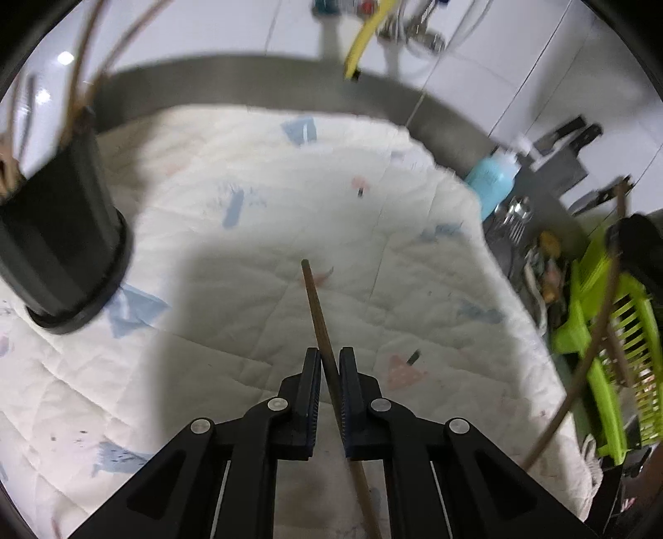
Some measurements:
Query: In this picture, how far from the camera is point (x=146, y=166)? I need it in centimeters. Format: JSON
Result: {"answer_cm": 18.3}
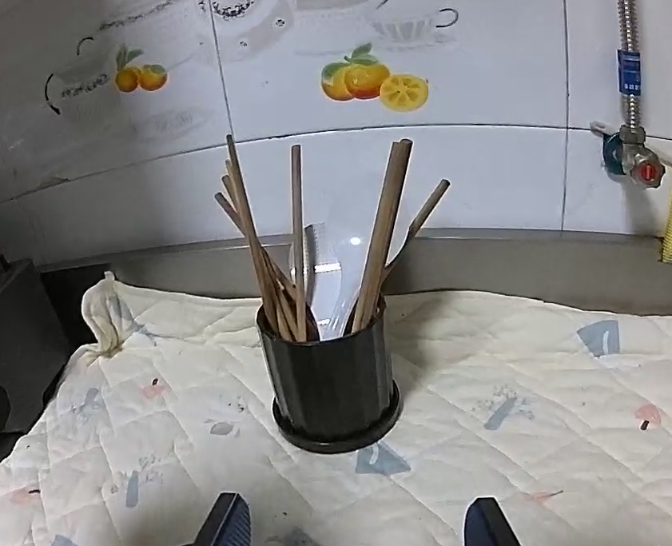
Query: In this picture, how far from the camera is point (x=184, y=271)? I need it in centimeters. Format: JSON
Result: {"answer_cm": 54.2}
